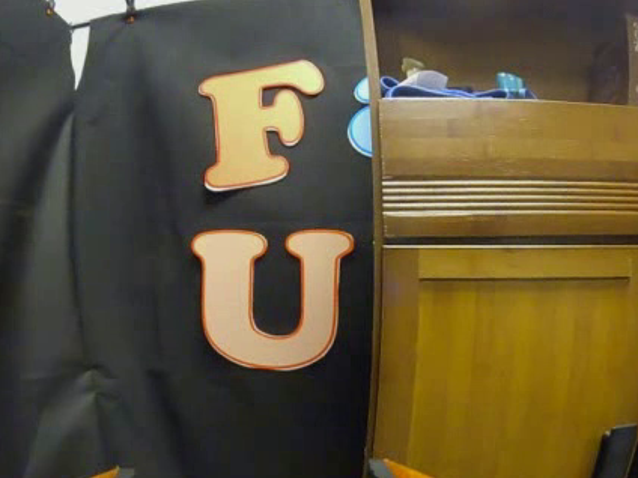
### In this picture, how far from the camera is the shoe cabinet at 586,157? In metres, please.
0.423

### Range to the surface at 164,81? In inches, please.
42.6

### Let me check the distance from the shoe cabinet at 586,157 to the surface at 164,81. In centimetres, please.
98.2

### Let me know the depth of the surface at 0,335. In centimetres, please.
70.2

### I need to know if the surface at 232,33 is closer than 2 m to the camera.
Yes

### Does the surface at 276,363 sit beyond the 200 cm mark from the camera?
No

